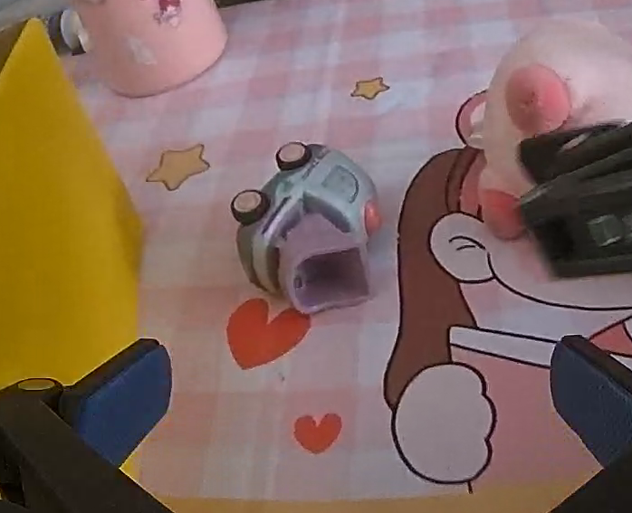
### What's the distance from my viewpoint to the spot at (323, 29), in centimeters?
about 40.7 cm

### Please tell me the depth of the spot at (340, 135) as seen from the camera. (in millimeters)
about 330 mm

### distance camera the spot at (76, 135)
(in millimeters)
about 259 mm

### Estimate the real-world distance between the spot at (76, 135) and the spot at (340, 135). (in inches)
about 5.2 in

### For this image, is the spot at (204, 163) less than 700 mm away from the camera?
yes

